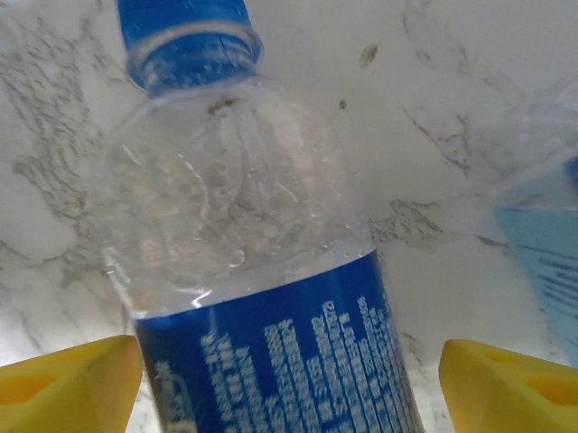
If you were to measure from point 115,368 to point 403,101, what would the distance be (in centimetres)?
10.4

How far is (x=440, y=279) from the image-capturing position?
10.7 centimetres

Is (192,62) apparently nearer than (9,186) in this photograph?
Yes

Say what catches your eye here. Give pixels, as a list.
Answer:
- pale blue-labelled bottle (543,225)
- clear plastic bottle (254,271)

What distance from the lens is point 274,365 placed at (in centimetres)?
5.5

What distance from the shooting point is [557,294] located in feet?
0.314

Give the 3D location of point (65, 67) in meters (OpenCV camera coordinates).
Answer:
(-0.072, -0.049, 0.114)

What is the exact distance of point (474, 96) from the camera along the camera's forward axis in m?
0.103

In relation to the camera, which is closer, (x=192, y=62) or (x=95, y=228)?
(x=192, y=62)

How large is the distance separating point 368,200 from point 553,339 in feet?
0.225

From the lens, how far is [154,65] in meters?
0.082

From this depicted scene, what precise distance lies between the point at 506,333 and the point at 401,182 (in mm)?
55

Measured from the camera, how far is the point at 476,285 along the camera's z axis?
0.348 ft

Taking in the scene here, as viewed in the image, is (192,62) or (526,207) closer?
(192,62)

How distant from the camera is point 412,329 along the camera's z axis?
109 millimetres

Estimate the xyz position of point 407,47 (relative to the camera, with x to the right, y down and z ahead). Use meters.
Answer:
(0.035, -0.051, 0.104)

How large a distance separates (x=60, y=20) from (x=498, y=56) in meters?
0.135

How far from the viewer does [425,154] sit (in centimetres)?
10.5
